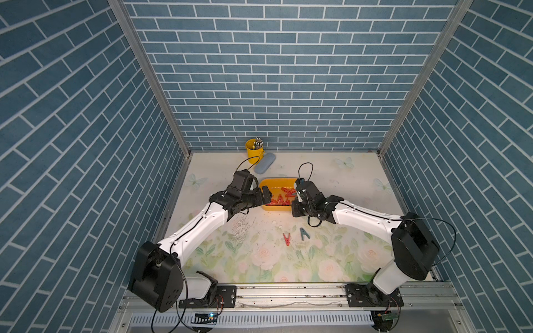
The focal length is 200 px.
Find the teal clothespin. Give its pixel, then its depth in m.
(301, 231), 0.909 m
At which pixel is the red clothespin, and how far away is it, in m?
(287, 240), 0.885 m
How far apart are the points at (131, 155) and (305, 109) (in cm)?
79.5
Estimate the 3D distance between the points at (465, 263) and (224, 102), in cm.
117.4
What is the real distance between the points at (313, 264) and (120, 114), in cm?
92.8
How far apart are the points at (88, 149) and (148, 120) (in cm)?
33.2
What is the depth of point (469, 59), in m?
0.71
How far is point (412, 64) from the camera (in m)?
0.89
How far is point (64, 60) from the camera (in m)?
0.54
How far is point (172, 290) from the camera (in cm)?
42.6
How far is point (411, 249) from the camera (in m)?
0.45
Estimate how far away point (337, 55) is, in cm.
84.4
